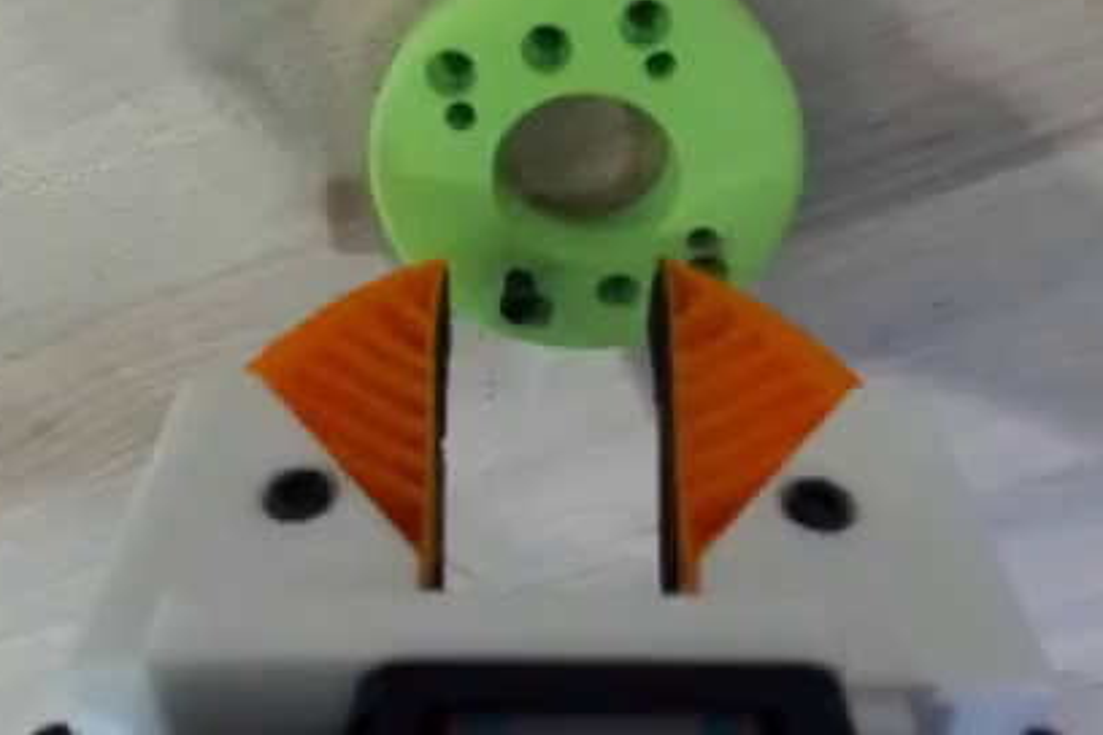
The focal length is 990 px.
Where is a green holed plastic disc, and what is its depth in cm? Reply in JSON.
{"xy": [585, 17], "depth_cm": 18.2}
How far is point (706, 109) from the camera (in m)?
0.190
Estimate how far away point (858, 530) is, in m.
0.117
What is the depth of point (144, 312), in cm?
24.5
